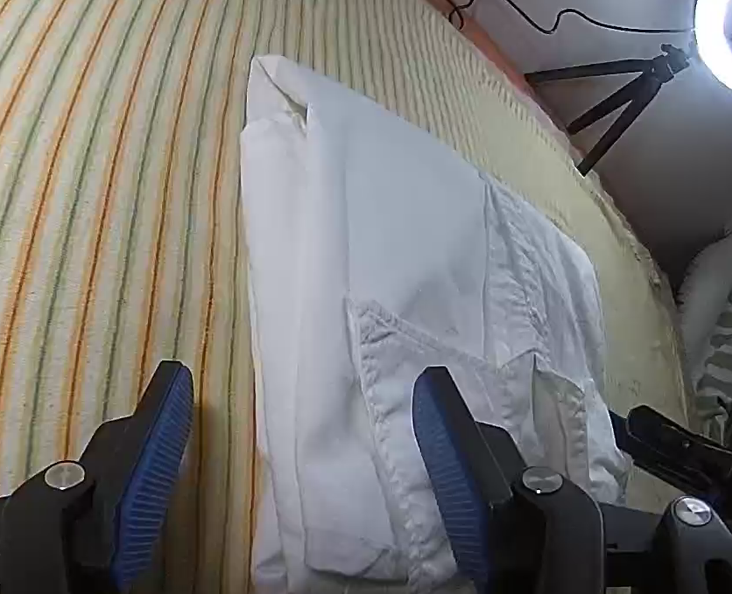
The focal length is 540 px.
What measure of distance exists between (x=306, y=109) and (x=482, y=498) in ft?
0.48

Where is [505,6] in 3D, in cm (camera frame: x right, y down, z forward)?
(16.2, -30.9, 51.4)

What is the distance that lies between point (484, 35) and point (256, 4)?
38.6cm

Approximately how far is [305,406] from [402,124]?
0.437 feet

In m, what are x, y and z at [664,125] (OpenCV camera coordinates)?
(0.453, -0.236, 0.687)

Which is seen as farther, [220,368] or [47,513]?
[220,368]

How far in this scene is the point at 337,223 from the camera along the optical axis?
0.17 meters

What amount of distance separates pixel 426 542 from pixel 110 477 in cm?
9.4

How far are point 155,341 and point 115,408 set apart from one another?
0.02 metres

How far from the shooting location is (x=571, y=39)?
1.802ft

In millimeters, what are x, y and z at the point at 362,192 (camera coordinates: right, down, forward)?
(-1, -35, 181)

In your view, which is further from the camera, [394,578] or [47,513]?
[394,578]

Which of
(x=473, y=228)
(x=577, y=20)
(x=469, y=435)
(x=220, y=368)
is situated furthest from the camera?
(x=577, y=20)

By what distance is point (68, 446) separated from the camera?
0.11 meters

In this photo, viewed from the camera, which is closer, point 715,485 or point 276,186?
point 276,186

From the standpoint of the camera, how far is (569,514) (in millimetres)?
73

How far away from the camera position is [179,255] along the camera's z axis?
15.6cm

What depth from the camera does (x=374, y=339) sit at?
159 millimetres

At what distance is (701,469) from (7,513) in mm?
326

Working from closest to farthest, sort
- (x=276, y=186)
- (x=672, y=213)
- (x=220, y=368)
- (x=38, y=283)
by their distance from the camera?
(x=38, y=283)
(x=220, y=368)
(x=276, y=186)
(x=672, y=213)

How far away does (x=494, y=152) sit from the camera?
38.5 centimetres

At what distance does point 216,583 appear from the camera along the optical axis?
13.0cm

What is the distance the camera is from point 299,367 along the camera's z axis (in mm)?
147
